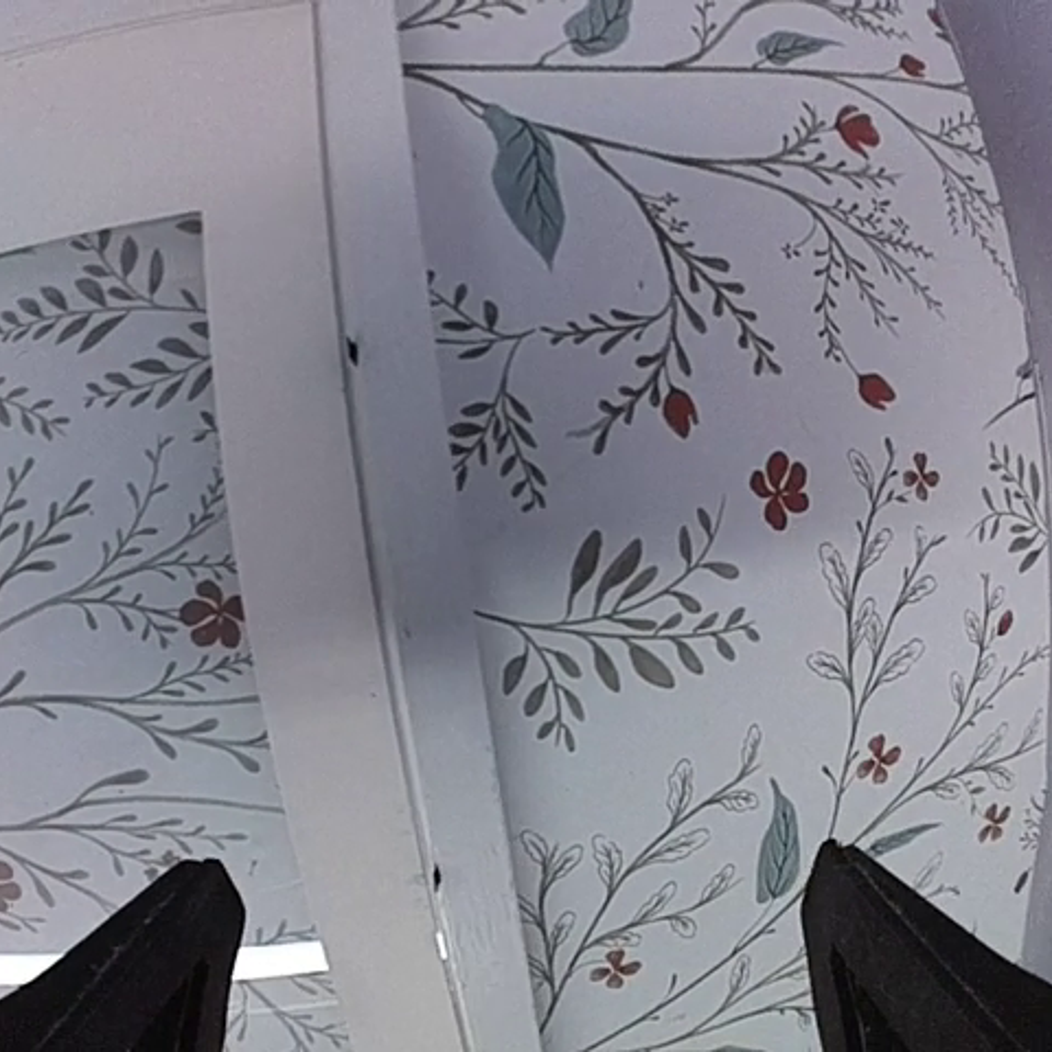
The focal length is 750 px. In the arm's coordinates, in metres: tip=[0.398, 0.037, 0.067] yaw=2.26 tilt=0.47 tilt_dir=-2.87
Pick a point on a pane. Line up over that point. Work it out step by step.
Pane: at (33, 728)
Spot straight below the gripper: (464, 784)
Offset right in the image ~ -0.093 m
Offset up in the image ~ 0.010 m
Image right, in the arm's axes = (cos(yaw), sin(yaw)) = (cos(2.26), sin(2.26)) = (-0.636, 0.772)
Image up, in the arm's axes = (-sin(yaw), cos(yaw)) = (-0.772, -0.636)
Move = offset right * image right + offset up * image up = -0.093 * (-0.636, 0.772) + 0.010 * (-0.772, -0.636) = (0.051, -0.078) m
Target = tip + move = (0.398, 0.037) + (0.051, -0.078) = (0.449, -0.041) m
Distance to move = sqrt(0.051**2 + (-0.078)**2) = 0.093 m
Lined up before moving (within 0.02 m)? 0.093 >= 0.02, so no
